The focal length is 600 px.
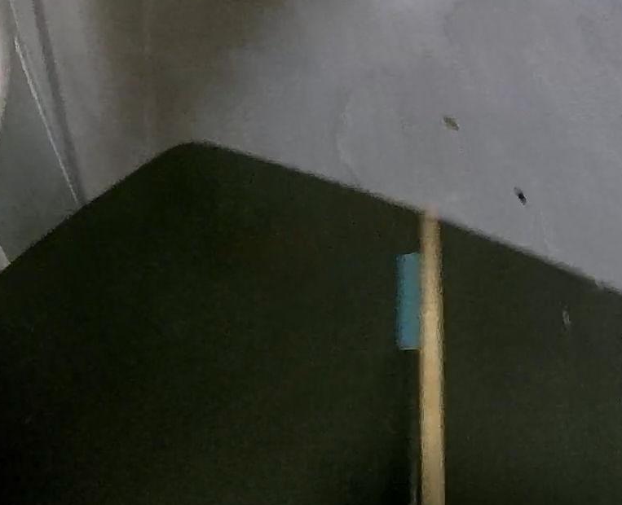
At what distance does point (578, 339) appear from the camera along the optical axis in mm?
202

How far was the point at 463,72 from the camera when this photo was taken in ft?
0.735

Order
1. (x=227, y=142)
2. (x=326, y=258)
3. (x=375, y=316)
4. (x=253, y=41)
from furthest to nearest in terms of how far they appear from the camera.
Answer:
(x=227, y=142)
(x=253, y=41)
(x=326, y=258)
(x=375, y=316)

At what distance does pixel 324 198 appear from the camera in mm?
290

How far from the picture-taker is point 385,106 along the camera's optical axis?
26.1 cm

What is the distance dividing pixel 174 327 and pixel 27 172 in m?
0.405

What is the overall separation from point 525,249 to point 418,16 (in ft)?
0.349

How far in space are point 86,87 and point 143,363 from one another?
0.309 metres

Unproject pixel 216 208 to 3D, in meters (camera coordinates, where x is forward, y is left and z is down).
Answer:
(0.299, 0.047, -0.022)

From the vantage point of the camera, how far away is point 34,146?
1.798 ft

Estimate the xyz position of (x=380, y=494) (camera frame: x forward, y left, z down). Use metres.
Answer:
(0.168, -0.020, 0.071)

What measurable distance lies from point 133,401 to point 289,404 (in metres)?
0.061

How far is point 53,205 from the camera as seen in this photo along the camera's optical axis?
58.6 centimetres

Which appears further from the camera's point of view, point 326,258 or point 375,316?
point 326,258

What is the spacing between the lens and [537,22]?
19.0 cm

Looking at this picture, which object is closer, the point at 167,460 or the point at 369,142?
the point at 167,460

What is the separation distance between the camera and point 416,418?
0.603 feet

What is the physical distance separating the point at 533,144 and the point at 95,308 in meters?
0.195

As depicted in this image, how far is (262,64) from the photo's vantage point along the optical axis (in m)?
0.300

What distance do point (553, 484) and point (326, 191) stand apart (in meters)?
0.179

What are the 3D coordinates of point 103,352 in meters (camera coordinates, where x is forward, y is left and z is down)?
(0.237, 0.086, 0.037)

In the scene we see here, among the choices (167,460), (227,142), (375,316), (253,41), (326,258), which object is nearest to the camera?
(167,460)

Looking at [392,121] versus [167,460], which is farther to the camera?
[392,121]
